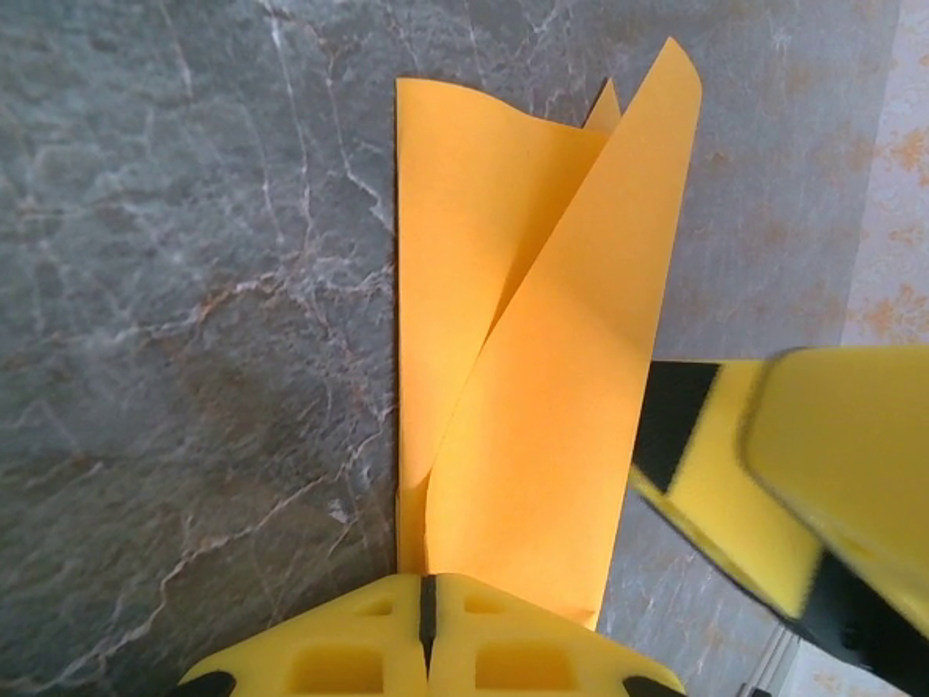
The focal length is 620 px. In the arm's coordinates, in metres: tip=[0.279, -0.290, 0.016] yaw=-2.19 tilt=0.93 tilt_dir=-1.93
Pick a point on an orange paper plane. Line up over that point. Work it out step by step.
Orange paper plane: at (537, 361)
Where the gripper would land: (400, 594)
Error right in the image ≈ 0.030 m
Error up in the image ≈ 0.032 m
Image right, in the arm's axes = (cos(yaw), sin(yaw)) = (cos(-2.19), sin(-2.19)) = (-0.580, -0.814)
Image up, in the arm's axes = (-sin(yaw), cos(yaw)) = (0.814, -0.580)
Move = error right · image right + error up · image up = 0.030 · (-0.580, -0.814) + 0.032 · (0.814, -0.580) = (0.009, -0.043) m
Goal = tip + move = (0.279, -0.290) + (0.009, -0.043) = (0.288, -0.333) m
Distance to move = √(0.009² + (-0.043)²) = 0.044 m
Lined up already (within 0.02 m)? 0.044 ≥ 0.02, so no
